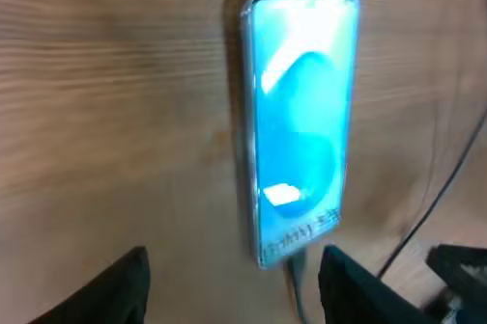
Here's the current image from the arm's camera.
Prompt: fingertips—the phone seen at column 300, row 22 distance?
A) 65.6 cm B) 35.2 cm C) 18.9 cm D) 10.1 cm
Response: D) 10.1 cm

